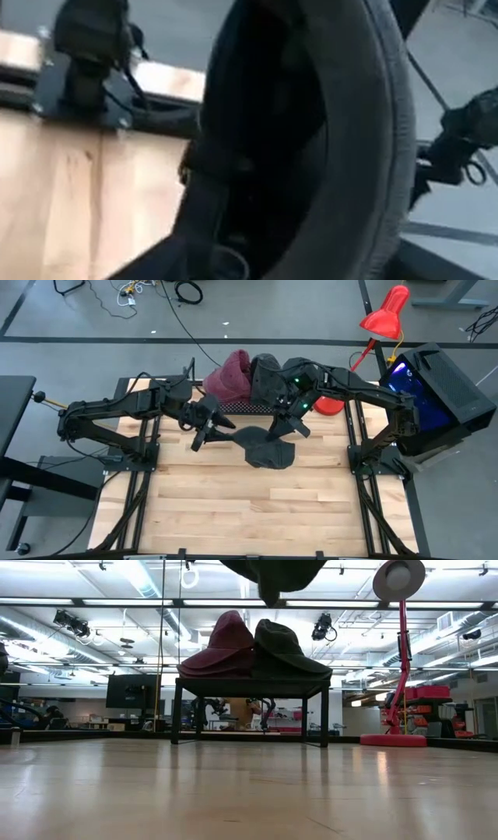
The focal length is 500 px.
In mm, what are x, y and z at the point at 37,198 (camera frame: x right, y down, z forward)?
(-235, 66, 548)

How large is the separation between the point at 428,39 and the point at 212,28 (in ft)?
6.886

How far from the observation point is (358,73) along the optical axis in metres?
0.108

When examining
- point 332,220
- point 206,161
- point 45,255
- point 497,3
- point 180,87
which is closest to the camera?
point 332,220

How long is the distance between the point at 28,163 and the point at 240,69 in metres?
0.474

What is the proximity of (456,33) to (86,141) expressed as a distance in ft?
15.473

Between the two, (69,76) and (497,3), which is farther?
(497,3)

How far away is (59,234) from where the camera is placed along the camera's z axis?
52.2cm

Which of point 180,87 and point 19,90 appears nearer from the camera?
point 19,90

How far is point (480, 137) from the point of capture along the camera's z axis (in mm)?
805

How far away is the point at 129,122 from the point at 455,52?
13.650 feet

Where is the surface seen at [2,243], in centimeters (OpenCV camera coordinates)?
(-24.8, 10.4, 49.0)

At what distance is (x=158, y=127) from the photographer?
701mm

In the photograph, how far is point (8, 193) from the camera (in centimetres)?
54.0

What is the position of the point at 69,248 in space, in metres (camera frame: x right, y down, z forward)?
(-0.189, 0.114, 0.515)

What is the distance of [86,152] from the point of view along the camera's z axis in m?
0.631

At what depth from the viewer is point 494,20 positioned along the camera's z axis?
17.559 ft

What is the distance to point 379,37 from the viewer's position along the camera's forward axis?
10.5cm

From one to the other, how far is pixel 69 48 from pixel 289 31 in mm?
504

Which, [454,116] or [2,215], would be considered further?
[454,116]

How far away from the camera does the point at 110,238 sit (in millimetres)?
542

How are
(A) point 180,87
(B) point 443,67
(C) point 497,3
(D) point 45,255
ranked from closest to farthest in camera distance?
(D) point 45,255 → (A) point 180,87 → (B) point 443,67 → (C) point 497,3
